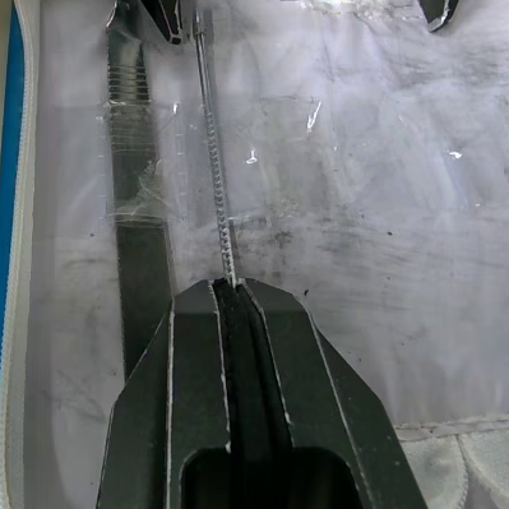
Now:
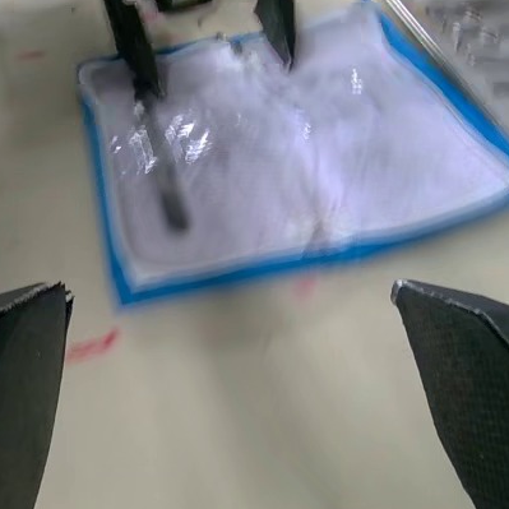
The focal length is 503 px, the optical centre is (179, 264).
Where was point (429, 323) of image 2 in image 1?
on the gripper
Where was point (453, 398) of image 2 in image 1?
on the gripper
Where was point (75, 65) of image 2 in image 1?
out of view
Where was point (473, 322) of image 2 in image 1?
on the gripper
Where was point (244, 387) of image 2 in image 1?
out of view
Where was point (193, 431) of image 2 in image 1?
out of view
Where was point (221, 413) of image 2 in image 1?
out of view
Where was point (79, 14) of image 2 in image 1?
out of view
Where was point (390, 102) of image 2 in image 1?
out of view
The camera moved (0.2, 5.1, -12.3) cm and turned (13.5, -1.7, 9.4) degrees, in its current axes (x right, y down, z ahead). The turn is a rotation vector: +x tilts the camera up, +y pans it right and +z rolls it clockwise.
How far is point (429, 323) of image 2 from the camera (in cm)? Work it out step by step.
Same point in image 1: it moves with the camera, so can't triangulate
Depth by eye ≈ 8.7 cm
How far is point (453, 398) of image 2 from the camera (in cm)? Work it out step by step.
Same point in image 1: it moves with the camera, so can't triangulate
Depth by eye ≈ 8.0 cm
